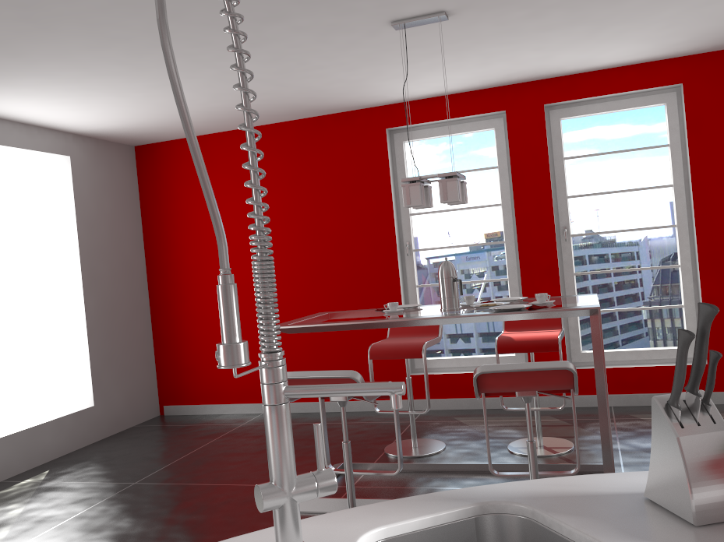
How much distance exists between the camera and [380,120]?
5856 millimetres

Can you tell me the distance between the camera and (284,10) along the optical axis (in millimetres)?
3463

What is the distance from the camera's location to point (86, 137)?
235 inches

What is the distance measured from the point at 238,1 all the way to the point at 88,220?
5.36 metres

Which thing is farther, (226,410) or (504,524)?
(226,410)

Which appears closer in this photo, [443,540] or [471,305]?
[443,540]

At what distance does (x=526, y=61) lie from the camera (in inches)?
192

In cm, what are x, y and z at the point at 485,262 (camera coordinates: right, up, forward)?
(103, 7, 576)

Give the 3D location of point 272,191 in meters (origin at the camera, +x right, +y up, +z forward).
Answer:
(-0.80, 0.72, 6.19)

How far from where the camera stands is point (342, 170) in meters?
5.98

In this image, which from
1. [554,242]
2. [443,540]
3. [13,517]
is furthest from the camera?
[554,242]

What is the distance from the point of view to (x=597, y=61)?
16.5 ft

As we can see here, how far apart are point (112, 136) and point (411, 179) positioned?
138 inches

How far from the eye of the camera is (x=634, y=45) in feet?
15.5

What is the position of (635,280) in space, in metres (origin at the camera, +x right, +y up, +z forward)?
(2.14, -0.08, 5.42)

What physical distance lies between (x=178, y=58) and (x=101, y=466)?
2.93 meters

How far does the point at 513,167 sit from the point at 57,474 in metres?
4.11

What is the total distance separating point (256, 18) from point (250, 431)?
3.39 metres

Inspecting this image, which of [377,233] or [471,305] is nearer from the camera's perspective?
[471,305]

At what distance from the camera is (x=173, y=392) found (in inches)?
260

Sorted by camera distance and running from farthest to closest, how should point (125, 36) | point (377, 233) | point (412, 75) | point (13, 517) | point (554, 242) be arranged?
point (377, 233), point (554, 242), point (412, 75), point (13, 517), point (125, 36)

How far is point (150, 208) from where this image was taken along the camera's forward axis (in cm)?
659

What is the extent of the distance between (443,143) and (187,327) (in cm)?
292
